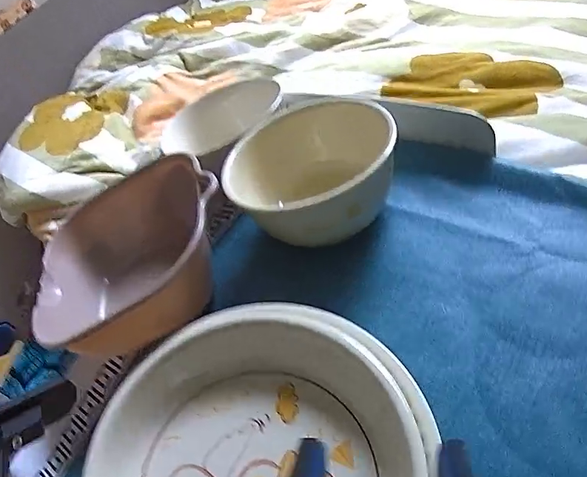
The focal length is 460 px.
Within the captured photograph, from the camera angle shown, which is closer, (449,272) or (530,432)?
(530,432)

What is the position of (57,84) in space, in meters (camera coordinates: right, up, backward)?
(-0.712, 0.489, -1.178)

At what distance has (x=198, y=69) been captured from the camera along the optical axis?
105.1 centimetres

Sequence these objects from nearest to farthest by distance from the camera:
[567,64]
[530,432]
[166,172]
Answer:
1. [530,432]
2. [166,172]
3. [567,64]

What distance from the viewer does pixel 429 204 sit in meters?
0.30

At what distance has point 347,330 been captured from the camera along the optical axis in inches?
8.15

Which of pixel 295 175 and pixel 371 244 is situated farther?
pixel 295 175

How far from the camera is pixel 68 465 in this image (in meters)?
0.27

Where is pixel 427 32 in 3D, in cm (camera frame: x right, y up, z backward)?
(25.3, 44.5, -86.0)

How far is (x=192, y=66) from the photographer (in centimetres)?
105.8

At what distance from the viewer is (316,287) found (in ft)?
0.93

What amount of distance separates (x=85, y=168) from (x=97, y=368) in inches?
27.00

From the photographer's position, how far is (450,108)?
307mm

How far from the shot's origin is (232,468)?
0.20 meters

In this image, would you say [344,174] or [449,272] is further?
[344,174]

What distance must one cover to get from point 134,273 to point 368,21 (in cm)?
83.4

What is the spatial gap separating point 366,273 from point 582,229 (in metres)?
0.14

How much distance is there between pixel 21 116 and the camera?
111.1 cm

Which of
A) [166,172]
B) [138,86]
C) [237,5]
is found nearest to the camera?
[166,172]

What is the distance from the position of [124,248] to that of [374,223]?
0.689 feet

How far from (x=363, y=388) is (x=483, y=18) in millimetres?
902

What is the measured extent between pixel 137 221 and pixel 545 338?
0.32 meters

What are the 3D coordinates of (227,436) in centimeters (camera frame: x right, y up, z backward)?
(-3.6, -9.7, -21.3)
